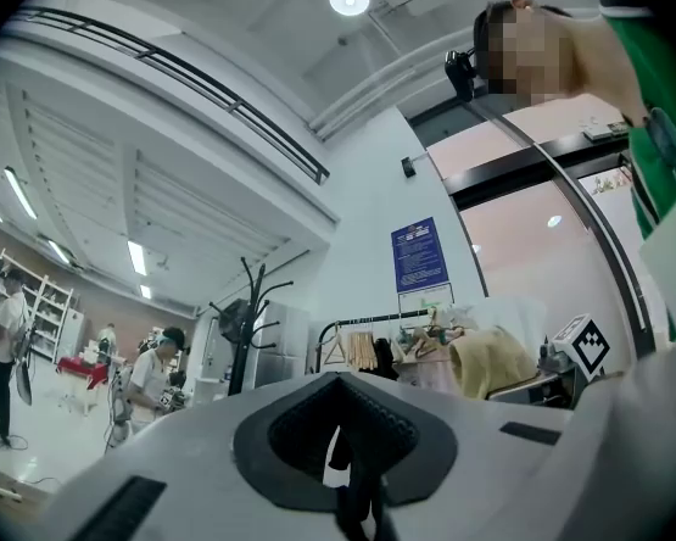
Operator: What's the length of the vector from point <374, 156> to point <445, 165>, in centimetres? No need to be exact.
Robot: 76
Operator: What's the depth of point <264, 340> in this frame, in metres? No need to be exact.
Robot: 1.02
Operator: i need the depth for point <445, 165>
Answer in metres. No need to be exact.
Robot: 1.62
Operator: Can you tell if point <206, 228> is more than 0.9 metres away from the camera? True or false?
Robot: True.
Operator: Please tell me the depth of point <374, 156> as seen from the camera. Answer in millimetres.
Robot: 1891
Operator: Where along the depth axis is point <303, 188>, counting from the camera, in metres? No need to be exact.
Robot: 1.51
